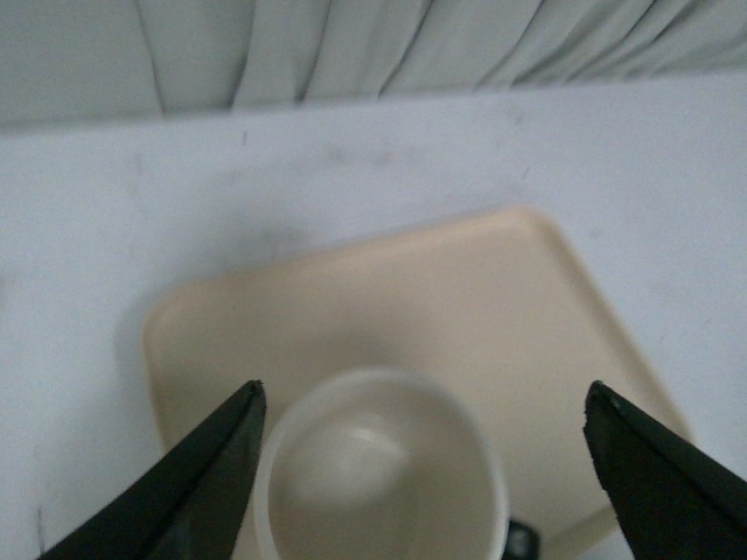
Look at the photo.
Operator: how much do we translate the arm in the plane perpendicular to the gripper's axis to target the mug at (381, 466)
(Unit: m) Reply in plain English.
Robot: Just 0.00m to the left and 0.14m down.
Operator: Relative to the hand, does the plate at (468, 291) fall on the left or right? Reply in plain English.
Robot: It's right for the plate at (468, 291).
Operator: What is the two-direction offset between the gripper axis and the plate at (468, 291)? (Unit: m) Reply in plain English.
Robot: The gripper should go 0.06m to the right and 0.09m down.
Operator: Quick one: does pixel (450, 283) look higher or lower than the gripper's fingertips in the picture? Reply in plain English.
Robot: Pixel (450, 283) is higher in the picture.
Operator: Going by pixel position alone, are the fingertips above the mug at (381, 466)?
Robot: Yes.
